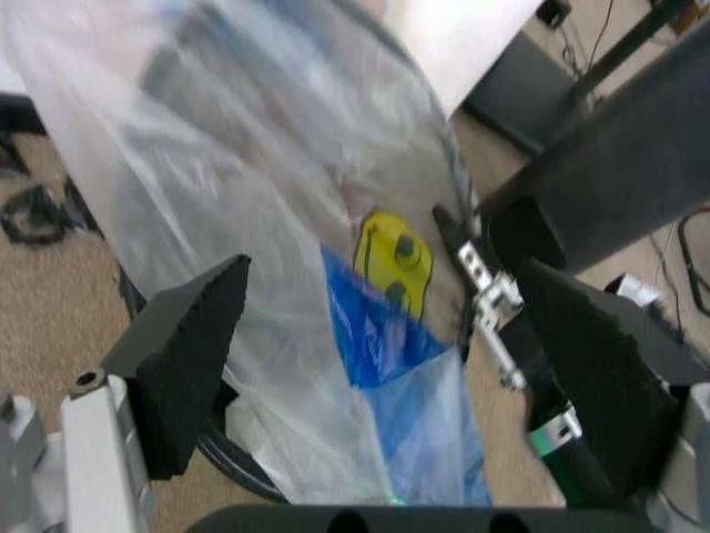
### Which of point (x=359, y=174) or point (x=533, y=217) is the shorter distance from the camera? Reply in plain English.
The closer one is point (x=359, y=174).

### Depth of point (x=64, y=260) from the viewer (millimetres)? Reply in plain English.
About 449mm from the camera.

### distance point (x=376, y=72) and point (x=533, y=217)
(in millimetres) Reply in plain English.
roughly 661mm

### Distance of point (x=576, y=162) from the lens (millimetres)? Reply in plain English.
About 706mm from the camera.

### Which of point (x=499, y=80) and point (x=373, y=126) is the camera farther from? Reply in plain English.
Farther: point (x=499, y=80)

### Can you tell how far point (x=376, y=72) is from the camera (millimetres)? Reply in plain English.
It's about 238mm away.

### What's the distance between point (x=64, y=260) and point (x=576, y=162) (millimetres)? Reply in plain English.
Estimated: 858mm.

